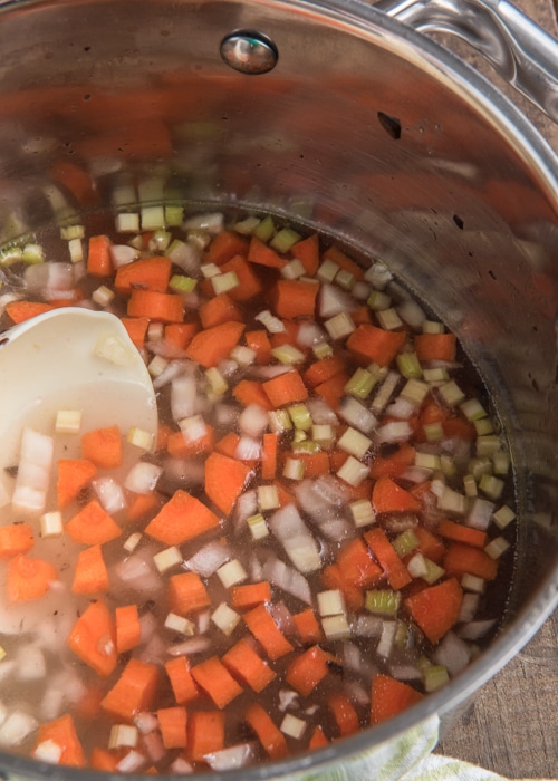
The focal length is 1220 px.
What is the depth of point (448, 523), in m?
0.407
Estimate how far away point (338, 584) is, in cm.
39.5
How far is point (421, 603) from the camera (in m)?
0.391
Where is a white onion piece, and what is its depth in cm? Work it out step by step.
Pixel: (231, 757)
Edges: (207, 762), (255, 751)
Span in the image = √((255 − 207)² + (762 − 751)²) = 49 px
Actual span ≈ 1.5 cm
Distance from the camera = focal length × actual span ÷ span in the image = 1220 × 1.5 ÷ 49 = 37.3 cm
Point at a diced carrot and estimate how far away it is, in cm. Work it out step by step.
Pixel: (95, 638)
Edges: (90, 603), (102, 676)
Span in the image = √((102 − 90)² + (676 − 603)²) = 74 px
Actual span ≈ 2.3 cm
Distance from the camera = focal length × actual span ÷ span in the image = 1220 × 2.3 ÷ 74 = 37.9 cm
